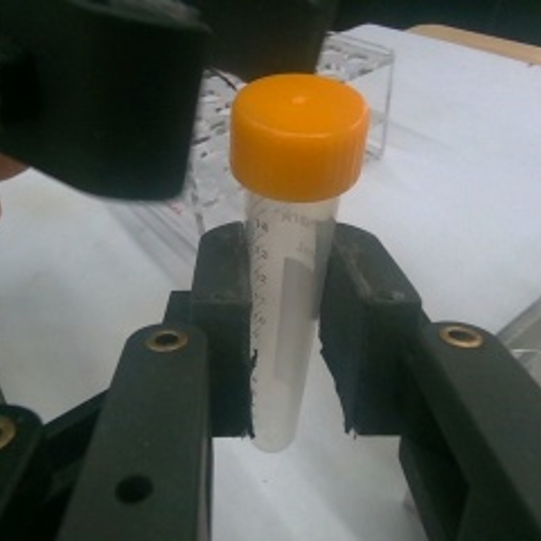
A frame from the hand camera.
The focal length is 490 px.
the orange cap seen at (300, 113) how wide ~0.017 m.
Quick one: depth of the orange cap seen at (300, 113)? ~0.062 m.
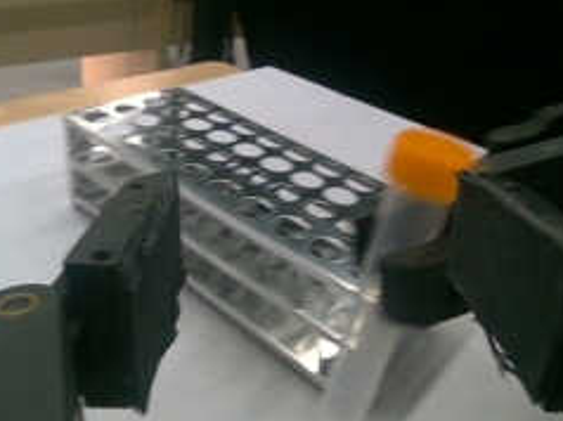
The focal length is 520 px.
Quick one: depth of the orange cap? ~0.121 m.
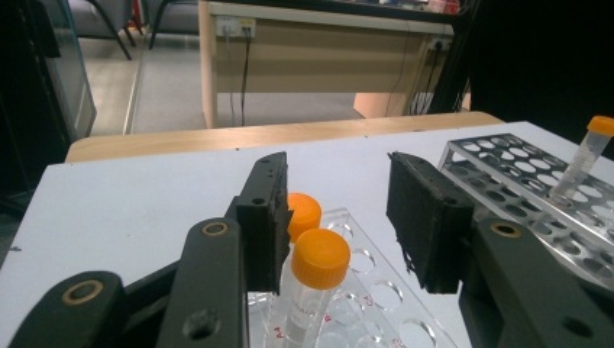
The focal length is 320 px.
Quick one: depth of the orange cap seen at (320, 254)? ~0.112 m.
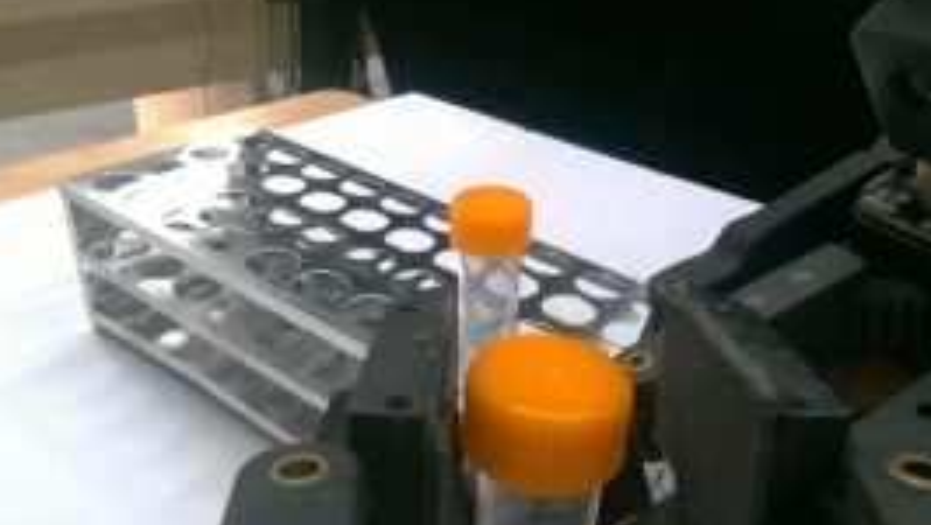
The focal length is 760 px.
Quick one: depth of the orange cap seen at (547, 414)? ~0.090 m.
